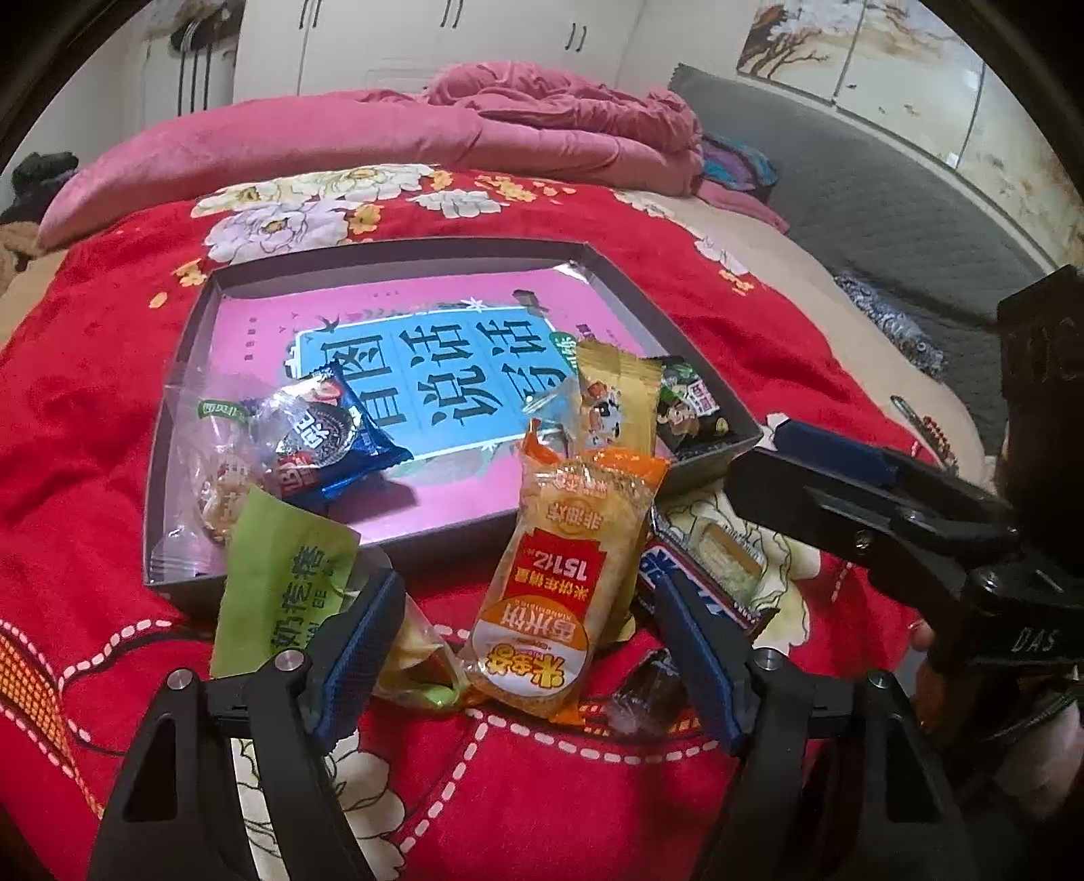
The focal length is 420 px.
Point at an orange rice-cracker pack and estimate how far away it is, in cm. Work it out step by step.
Location: (543, 613)
Edge pixels: (504, 551), (617, 593)
Apparent span = sqrt((617 - 504)**2 + (593 - 551)**2) = 121 px
True span ~ 3.7 cm
Distance = focal length * true span / apparent span = 420 * 3.7 / 121 = 12.8 cm
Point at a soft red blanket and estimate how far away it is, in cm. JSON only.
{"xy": [494, 793], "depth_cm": 11.2}
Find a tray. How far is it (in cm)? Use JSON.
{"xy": [257, 319], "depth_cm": 21.8}
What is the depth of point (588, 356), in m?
0.149
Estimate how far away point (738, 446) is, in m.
0.206
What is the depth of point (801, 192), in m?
1.076
